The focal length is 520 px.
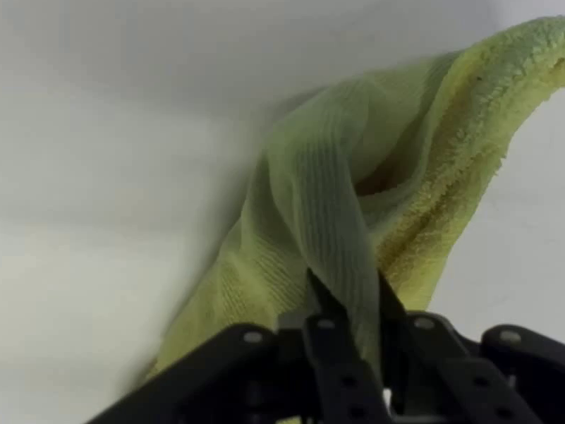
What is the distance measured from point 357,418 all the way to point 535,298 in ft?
0.858

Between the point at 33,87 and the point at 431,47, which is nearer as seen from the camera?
the point at 33,87

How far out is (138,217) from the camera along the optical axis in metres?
0.236

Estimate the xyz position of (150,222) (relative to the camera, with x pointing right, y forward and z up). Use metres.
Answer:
(-0.062, 0.238, -0.005)

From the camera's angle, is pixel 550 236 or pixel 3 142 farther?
pixel 550 236

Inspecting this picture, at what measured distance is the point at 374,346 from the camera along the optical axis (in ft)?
0.468

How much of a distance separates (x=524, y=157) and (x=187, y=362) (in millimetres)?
230

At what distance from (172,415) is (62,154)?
0.159m

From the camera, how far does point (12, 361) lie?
0.790 feet

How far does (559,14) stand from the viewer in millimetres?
255

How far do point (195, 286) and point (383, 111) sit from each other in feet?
0.408

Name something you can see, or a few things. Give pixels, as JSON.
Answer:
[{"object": "cloth", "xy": [257, 271]}]

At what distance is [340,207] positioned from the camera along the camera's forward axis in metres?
0.158

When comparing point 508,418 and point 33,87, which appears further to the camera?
point 33,87

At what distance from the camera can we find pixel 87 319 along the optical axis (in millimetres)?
245

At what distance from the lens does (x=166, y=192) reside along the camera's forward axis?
23.5 centimetres

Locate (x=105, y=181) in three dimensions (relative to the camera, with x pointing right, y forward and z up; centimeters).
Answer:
(-7.9, 22.6, 1.3)

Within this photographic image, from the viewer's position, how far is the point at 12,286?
0.755 ft
